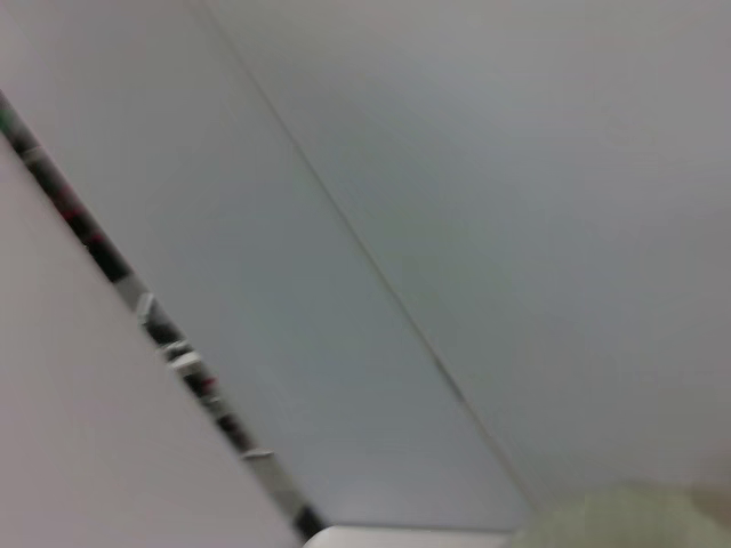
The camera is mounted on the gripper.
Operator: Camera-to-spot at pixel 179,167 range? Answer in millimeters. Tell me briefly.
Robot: About 684 mm.
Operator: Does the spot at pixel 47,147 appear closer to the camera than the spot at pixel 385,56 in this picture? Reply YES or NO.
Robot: NO
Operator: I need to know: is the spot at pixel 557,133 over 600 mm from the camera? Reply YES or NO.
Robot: NO
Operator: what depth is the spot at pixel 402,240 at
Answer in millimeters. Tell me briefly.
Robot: Roughly 558 mm.
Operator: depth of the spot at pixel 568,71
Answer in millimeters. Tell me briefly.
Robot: About 399 mm from the camera.
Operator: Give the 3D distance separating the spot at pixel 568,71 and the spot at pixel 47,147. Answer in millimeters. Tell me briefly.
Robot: They're about 658 mm apart.
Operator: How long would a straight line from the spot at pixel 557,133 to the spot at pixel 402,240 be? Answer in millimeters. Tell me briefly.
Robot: 171 mm
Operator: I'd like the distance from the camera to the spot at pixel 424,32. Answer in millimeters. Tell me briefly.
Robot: I'd estimate 440 mm.
